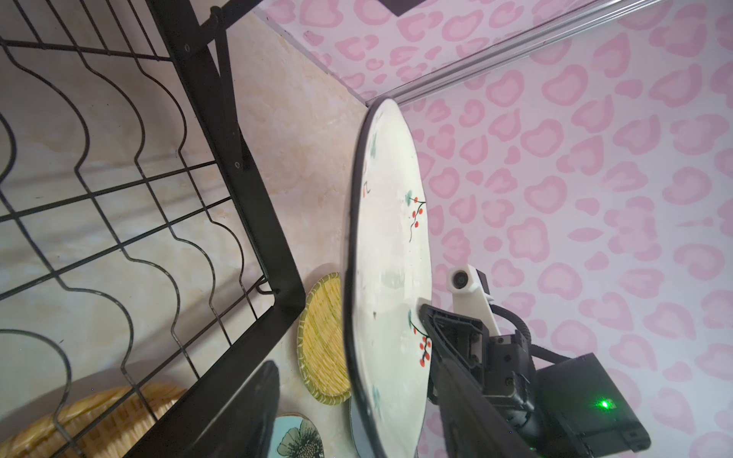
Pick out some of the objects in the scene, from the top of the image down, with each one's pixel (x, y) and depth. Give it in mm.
1. black metal dish rack: [223, 354]; 266 mm
2. woven bamboo basket: [321, 356]; 380 mm
3. light blue plate: [294, 435]; 316 mm

